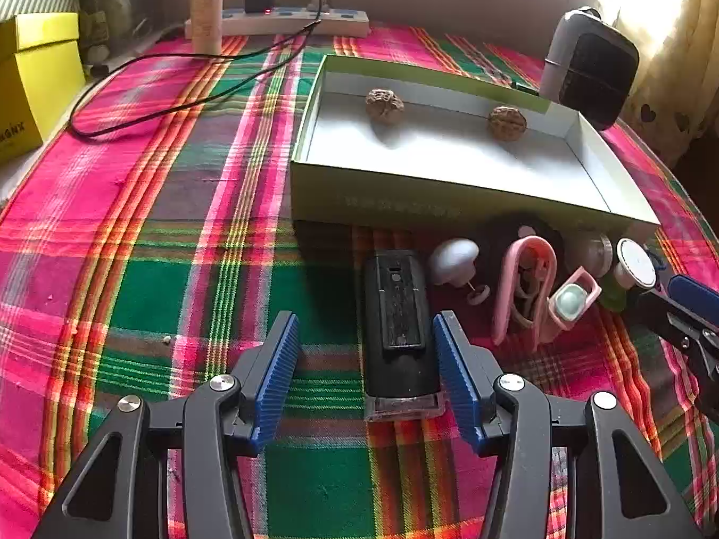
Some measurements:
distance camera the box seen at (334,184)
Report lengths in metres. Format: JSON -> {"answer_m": 0.14}
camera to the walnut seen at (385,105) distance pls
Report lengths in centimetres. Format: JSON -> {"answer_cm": 21}
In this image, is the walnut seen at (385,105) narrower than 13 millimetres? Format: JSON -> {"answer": false}
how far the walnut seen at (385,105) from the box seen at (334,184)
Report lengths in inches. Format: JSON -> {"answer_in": 4}
